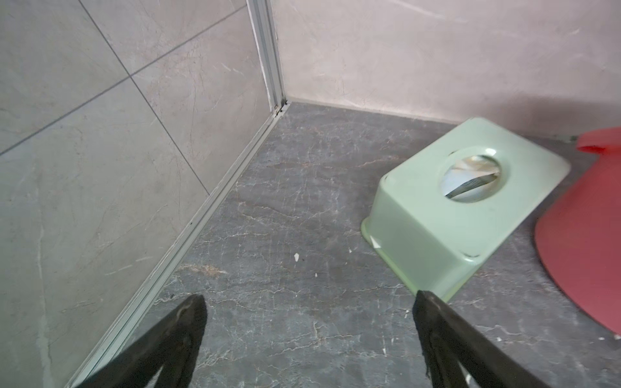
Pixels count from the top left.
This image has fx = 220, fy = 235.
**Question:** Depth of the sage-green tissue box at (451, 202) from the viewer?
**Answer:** The camera is 20.1 cm from the sage-green tissue box at (451, 202).

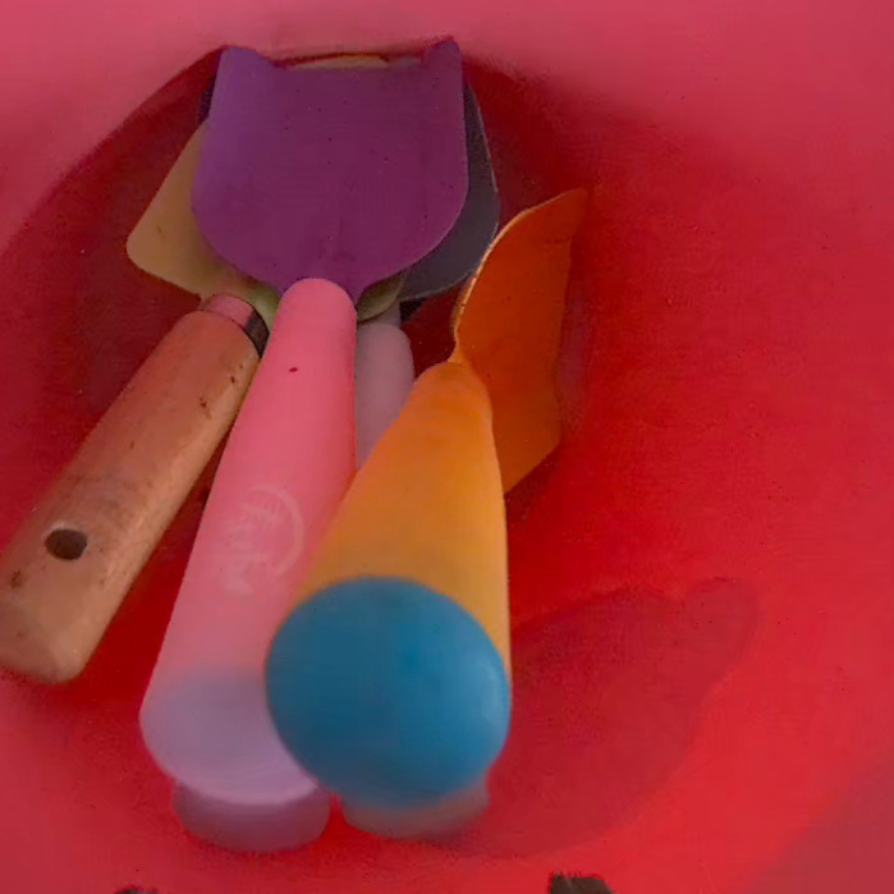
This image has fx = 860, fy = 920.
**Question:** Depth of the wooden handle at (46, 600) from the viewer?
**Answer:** The camera is 14.0 cm from the wooden handle at (46, 600).

